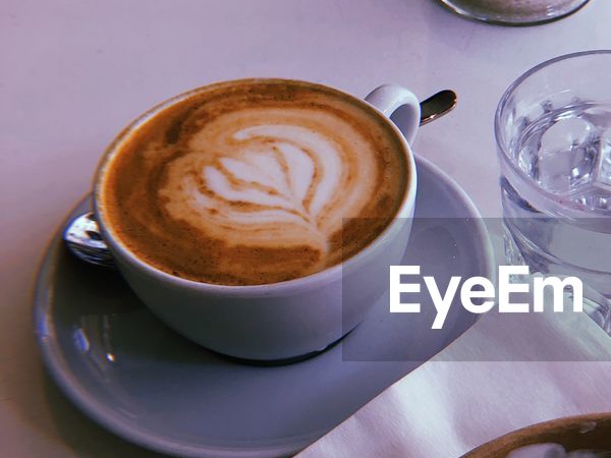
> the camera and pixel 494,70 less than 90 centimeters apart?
Yes.
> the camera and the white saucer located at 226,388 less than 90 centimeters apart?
Yes.
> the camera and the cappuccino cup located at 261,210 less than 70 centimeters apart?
Yes.
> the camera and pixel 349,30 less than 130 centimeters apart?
Yes.
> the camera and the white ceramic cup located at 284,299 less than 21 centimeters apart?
No.
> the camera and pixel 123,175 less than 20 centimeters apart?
No.
